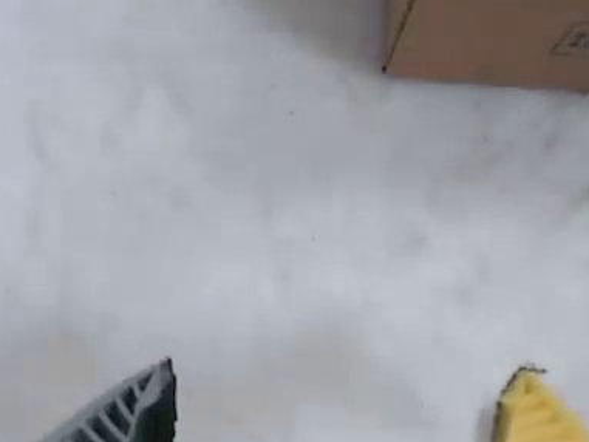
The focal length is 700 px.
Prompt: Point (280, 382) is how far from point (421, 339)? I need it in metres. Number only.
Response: 0.032

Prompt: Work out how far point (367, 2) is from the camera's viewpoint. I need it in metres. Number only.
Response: 0.180

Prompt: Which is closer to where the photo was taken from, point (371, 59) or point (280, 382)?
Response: point (280, 382)

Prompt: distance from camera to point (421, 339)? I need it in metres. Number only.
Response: 0.156

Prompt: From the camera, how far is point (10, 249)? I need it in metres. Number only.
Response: 0.153

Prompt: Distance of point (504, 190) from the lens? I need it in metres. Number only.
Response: 0.167

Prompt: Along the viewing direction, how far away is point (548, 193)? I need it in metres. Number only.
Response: 0.168

